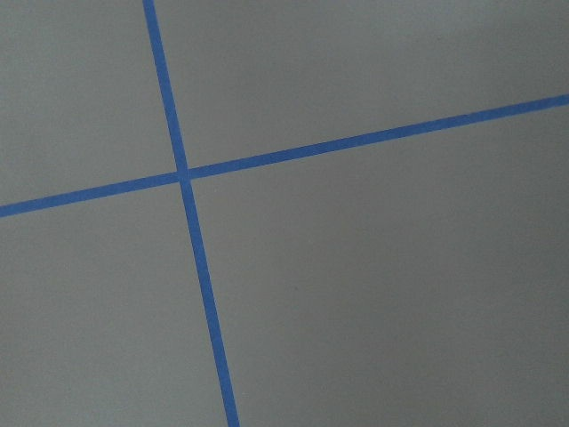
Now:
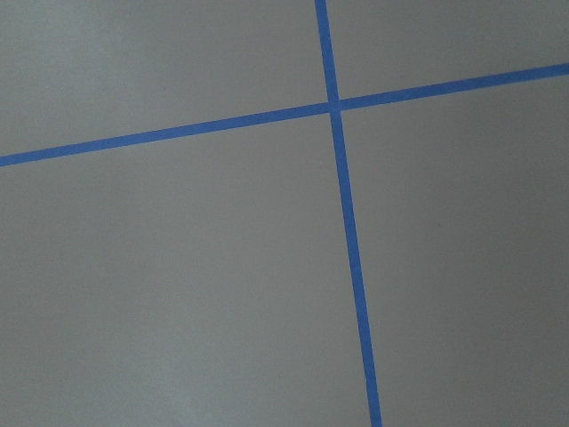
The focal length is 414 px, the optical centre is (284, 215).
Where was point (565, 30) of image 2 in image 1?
[393, 98]
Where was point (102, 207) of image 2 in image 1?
out of view
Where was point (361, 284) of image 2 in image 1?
[222, 353]
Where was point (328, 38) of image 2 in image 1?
[173, 109]
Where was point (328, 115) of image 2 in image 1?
[178, 184]
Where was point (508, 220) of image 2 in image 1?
[357, 277]
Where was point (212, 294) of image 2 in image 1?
[66, 380]
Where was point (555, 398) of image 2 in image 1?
out of view
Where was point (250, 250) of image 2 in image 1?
[104, 328]
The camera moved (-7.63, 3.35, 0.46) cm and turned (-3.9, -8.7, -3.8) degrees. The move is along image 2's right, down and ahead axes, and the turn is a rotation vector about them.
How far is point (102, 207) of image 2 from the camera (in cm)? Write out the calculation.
In image 1: out of view, so can't triangulate
Estimated depth ≈ 40.8 cm
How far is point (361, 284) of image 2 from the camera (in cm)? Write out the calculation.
In image 1: (222, 353)
Lens distortion: small
Corrected for the turn = (222, 353) rotated by (3.9, 8.7, 3.8) degrees = (278, 319)
Parallax in x = 278 - 361 = -83 px
Pixels from centre = 278 - 284 = -6 px
Depth = (focal length · move right - pixels from centre · move ahead) / parallax = (414 · (-7.63) - (-6) · 0.46) / (-83) = (-3158.82 - (-2.76)) / (-83) = -3156.06 / (-83) = 38.0 cm
